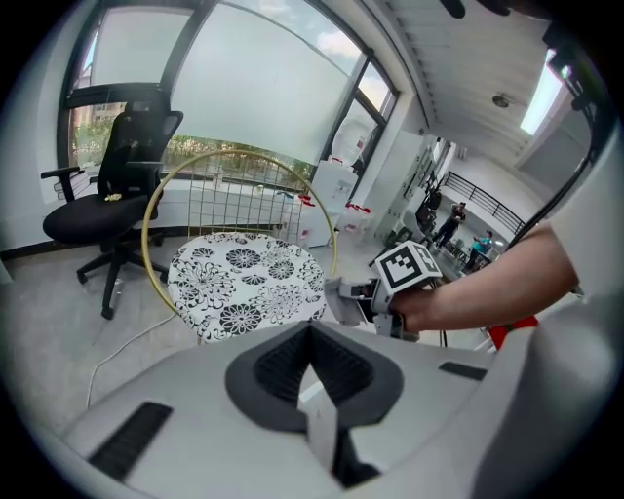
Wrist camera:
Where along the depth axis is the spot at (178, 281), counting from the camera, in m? 0.237 meters
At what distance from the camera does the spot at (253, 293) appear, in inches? 13.8 inches
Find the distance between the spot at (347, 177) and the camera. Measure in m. 1.194 meters
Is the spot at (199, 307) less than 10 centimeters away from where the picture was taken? nope
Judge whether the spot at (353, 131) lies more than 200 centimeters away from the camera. nope
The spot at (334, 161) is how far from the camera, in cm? 116.9 centimeters
